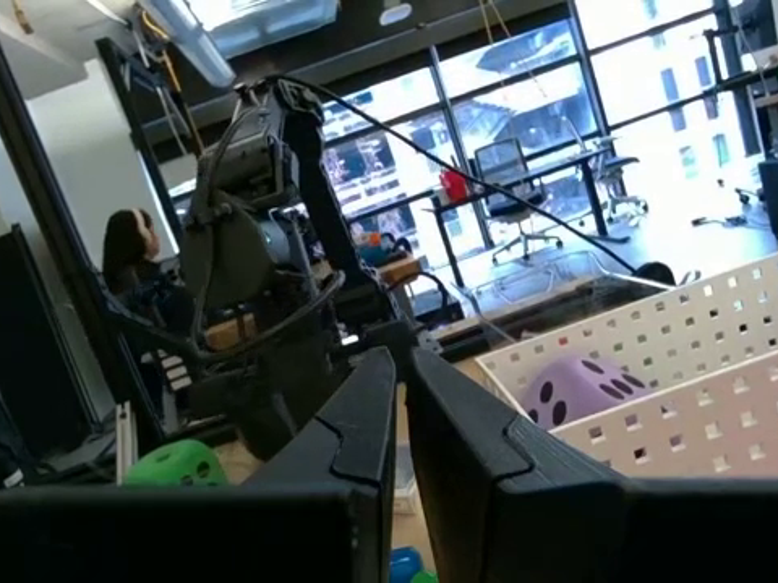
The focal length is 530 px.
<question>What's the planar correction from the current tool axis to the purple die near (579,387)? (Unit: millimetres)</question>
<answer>Right by 134 millimetres / down by 127 millimetres.</answer>
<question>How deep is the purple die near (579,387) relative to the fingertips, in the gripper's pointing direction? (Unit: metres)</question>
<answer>0.209 metres.</answer>
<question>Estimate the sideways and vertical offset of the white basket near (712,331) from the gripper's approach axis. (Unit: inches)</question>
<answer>Right by 10.5 inches / down by 4.7 inches.</answer>
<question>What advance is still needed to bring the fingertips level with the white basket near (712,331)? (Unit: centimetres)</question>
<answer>28.1 centimetres.</answer>
